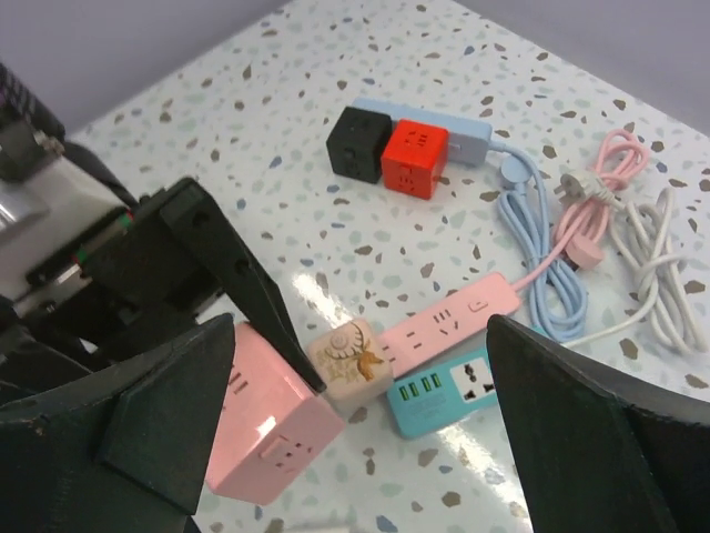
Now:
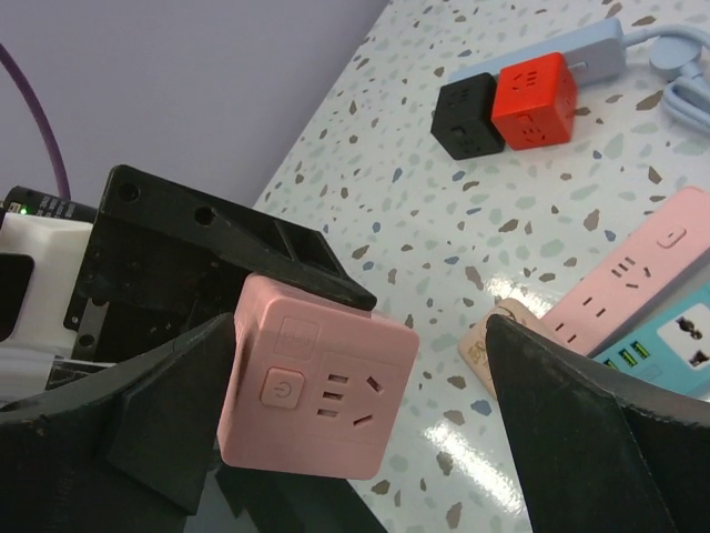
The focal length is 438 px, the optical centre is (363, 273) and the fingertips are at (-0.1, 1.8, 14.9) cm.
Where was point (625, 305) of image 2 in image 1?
[435, 345]
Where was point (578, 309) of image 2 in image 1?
[402, 338]
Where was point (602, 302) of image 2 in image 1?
[421, 338]
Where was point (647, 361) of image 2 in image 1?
[438, 390]
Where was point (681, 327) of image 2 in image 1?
[466, 370]
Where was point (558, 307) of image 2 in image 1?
[388, 332]
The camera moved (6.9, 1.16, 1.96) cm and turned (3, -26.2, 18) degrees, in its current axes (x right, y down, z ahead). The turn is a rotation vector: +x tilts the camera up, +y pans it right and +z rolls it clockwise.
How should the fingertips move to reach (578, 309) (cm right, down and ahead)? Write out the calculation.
In image 1: (402, 338)
Lens distortion: small
With the camera's turn undone = (402, 338) rotated by (-3, 26.2, -18) degrees = (655, 322)
Shift in x = 655 - 578 = 77 px
Pixels from centre = 655 - 363 = 292 px
Depth = (focal length * move right - pixels from centre * move ahead) / shift = (438 * 6.9 - 292 * 1.96) / 77 = (3022.2 - 572.32) / 77 = 2449.88 / 77 = 31.8 cm
Right of the camera = (x - centre x) * depth / focal length = (578 - 363) * 31.8 / 438 = 15.6 cm
Down from the camera = (y - centre y) * depth / focal length = (309 - 273) * 31.8 / 438 = 2.6 cm
From the fingertips = (right, down, depth) - fingertips = (15.6, 2.6, 31.8) - (-0.1, 1.8, 14.9) = (15.7, 0.8, 16.9) cm
Between the fingers? no
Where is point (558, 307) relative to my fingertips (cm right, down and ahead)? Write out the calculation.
In image 1: (388, 332)
Lens distortion: small
With the camera's turn undone = (388, 332) rotated by (-3, 26.2, -18) degrees = (634, 319)
Shift in x = 634 - 558 = 76 px
Pixels from centre = 634 - 363 = 271 px
Depth = (focal length * move right - pixels from centre * move ahead) / shift = (438 * 6.9 - 271 * 1.96) / 76 = (3022.2 - 531.16) / 76 = 2491.04 / 76 = 32.8 cm
Right of the camera = (x - centre x) * depth / focal length = (558 - 363) * 32.8 / 438 = 14.6 cm
Down from the camera = (y - centre y) * depth / focal length = (307 - 273) * 32.8 / 438 = 2.5 cm
From the fingertips = (right, down, depth) - fingertips = (14.6, 2.5, 32.8) - (-0.1, 1.8, 14.9) = (14.7, 0.7, 17.9) cm
Between the fingers? no
